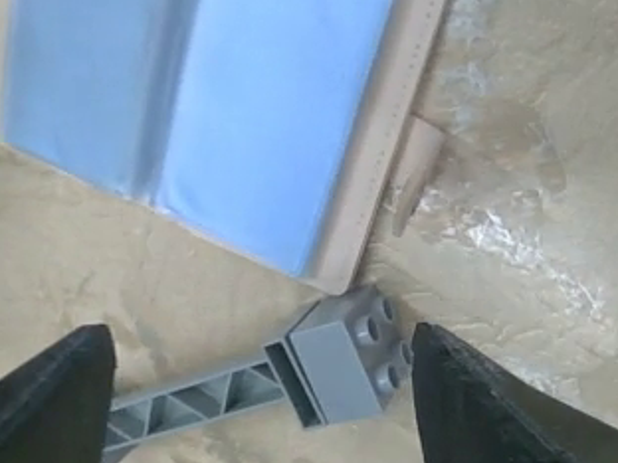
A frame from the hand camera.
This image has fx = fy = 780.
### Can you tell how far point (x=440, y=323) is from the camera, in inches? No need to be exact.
10in

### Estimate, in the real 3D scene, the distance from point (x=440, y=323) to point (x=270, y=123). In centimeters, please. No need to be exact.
8cm

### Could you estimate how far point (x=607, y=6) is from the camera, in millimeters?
207mm

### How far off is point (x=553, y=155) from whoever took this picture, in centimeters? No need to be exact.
22cm

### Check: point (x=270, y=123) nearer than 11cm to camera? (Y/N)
N

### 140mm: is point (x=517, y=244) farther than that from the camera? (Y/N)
Y

